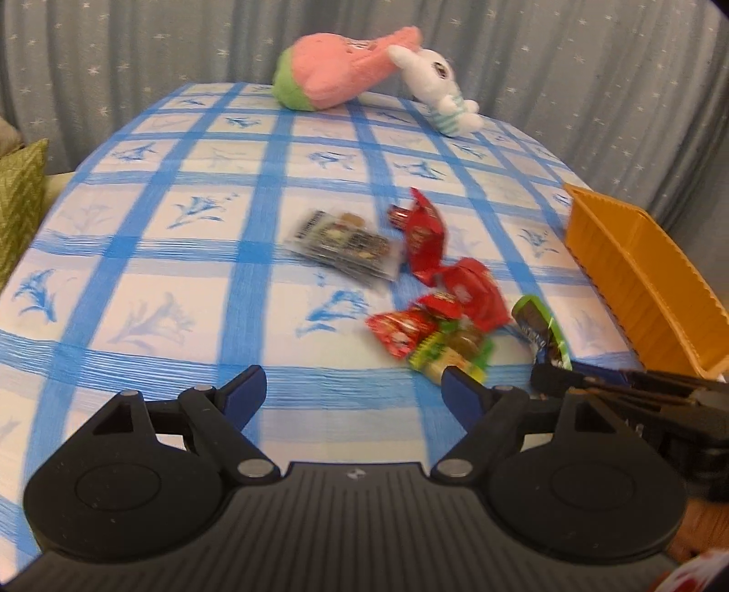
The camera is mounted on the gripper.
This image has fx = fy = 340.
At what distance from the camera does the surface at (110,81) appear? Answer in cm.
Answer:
about 53.6 cm
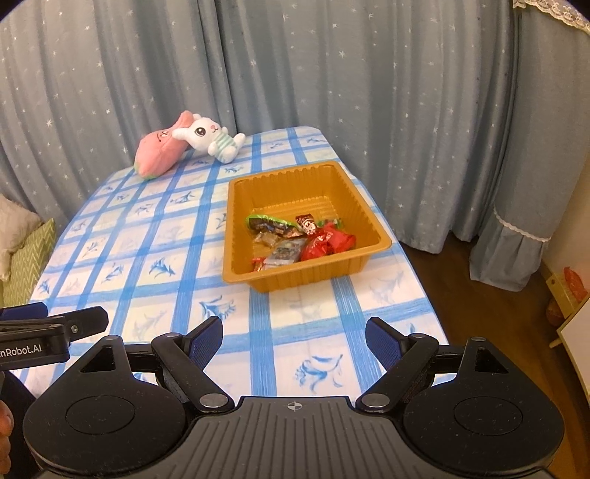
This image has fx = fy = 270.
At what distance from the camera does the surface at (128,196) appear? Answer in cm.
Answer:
about 69.2 cm
